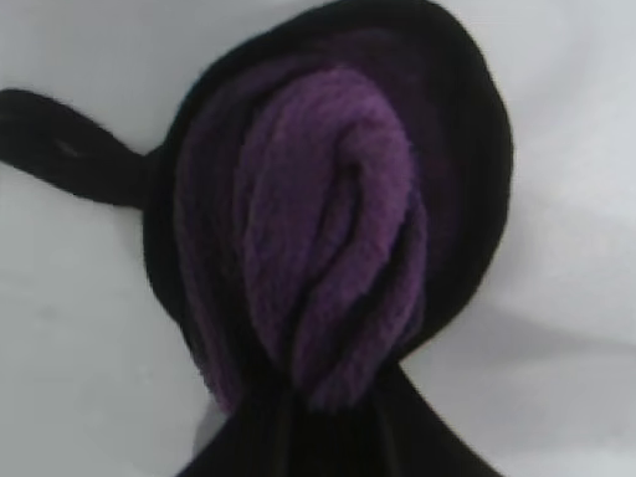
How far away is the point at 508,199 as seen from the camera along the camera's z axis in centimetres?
14.4

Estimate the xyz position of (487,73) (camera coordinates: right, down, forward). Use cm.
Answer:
(3.8, -3.7, 14.2)

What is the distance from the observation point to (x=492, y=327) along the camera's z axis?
0.15 meters

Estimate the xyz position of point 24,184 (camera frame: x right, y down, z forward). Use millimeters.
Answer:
(-75, -14, 163)

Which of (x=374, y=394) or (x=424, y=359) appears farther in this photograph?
(x=424, y=359)

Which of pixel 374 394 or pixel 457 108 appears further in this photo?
pixel 457 108

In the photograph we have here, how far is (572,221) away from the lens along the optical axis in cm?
14.3

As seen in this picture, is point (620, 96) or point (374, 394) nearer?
point (374, 394)

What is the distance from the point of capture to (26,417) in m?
0.17

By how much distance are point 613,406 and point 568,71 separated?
0.247ft

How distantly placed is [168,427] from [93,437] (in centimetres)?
2.0

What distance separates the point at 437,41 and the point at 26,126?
0.10 meters

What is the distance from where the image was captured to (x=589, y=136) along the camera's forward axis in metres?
0.14

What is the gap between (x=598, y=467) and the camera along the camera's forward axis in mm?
145

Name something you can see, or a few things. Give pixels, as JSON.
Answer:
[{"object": "bunched black rag", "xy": [337, 257]}]

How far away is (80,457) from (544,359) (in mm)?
118

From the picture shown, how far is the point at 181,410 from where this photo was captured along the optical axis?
161 millimetres

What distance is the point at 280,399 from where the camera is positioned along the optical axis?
9.6cm
